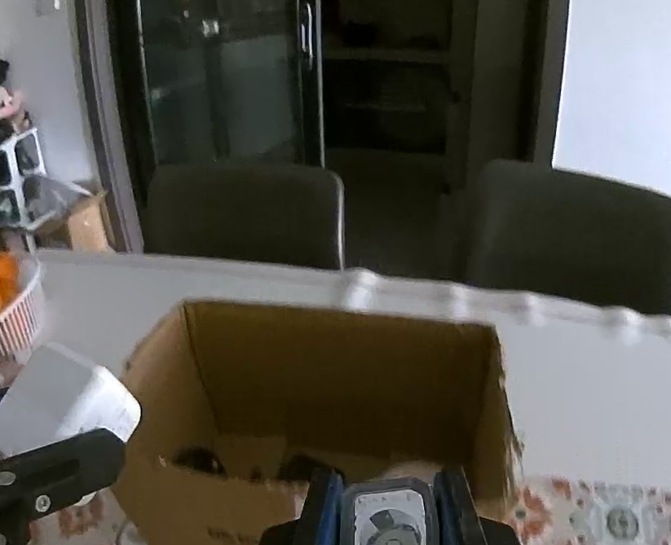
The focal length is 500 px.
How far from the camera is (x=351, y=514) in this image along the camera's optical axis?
0.328 feet

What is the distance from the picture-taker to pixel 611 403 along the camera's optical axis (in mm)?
456

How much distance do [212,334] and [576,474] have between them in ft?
1.100

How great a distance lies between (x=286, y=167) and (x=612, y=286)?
557 mm

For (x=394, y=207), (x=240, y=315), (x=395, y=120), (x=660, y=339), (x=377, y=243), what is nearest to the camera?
(x=240, y=315)

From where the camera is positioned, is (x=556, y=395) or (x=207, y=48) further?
(x=207, y=48)

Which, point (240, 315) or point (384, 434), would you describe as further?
point (384, 434)

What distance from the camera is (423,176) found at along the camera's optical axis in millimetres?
3086

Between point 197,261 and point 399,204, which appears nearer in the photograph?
point 197,261

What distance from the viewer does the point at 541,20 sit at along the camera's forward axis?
120.2cm

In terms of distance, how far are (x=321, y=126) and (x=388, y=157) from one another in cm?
188.8

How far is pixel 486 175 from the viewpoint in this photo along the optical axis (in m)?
0.801

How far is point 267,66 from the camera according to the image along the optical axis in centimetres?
155.3

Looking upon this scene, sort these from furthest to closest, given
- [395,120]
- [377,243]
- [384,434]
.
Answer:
1. [395,120]
2. [377,243]
3. [384,434]

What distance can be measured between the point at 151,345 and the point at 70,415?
0.200 m

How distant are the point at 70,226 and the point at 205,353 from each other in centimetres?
162.7

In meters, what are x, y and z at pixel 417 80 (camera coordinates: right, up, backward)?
(0.498, 1.270, -3.092)

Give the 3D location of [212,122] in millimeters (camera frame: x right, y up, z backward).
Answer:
(-442, 543, -1713)

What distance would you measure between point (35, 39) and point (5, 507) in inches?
83.05

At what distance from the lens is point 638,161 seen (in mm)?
1243

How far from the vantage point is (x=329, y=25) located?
10.160ft

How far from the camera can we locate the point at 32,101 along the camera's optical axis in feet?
5.611

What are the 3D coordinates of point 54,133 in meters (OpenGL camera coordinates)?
(-1.137, 0.601, -1.760)
